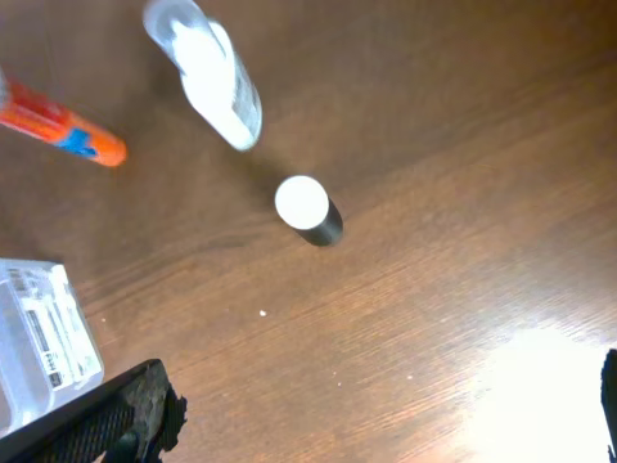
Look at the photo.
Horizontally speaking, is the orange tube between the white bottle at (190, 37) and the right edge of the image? no
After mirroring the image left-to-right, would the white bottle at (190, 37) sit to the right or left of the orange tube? left
